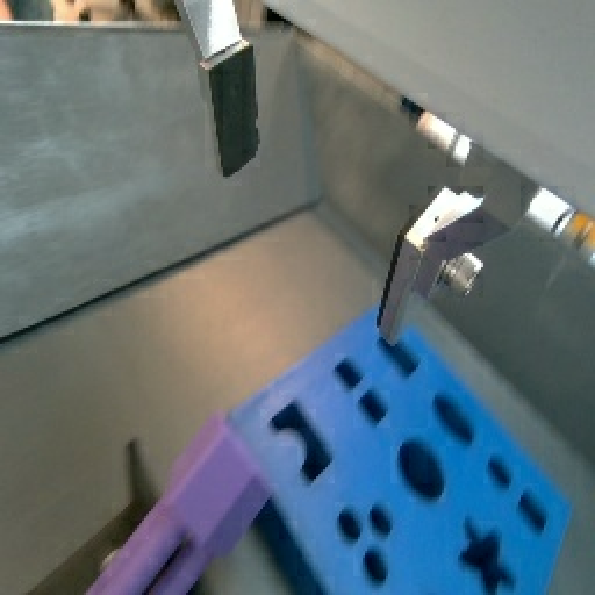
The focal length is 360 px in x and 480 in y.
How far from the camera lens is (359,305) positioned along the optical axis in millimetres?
489

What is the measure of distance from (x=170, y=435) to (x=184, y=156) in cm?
25.7

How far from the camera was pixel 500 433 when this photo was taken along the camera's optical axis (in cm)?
35.8

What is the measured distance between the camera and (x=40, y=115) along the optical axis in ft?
1.150

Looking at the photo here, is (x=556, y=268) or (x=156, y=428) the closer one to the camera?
(x=156, y=428)

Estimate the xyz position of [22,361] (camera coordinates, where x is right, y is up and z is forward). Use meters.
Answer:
(-0.240, -0.043, 0.321)

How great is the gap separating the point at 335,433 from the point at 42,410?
248 mm

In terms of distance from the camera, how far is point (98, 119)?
0.385 m

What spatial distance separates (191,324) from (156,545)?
0.735 feet

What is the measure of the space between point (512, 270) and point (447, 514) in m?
0.274

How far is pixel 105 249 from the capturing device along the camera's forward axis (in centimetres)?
38.1

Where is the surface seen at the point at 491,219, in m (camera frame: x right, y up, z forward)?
(0.049, 0.014, 0.089)

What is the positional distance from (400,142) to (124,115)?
36.1 cm

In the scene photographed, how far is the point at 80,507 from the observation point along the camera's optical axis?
271 mm

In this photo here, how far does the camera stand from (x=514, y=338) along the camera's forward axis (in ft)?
1.523

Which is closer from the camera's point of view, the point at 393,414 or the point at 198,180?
the point at 393,414

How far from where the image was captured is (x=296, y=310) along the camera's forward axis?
452 mm

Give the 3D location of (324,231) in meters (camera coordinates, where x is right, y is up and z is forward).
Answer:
(0.052, 0.077, 0.564)

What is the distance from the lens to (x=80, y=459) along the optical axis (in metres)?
0.290

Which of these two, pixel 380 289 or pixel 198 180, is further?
pixel 380 289

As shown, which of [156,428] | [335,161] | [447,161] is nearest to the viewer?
[156,428]

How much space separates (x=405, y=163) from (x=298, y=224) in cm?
16.8

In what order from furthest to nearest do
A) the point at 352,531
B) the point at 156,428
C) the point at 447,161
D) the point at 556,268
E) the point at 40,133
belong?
1. the point at 447,161
2. the point at 556,268
3. the point at 40,133
4. the point at 156,428
5. the point at 352,531
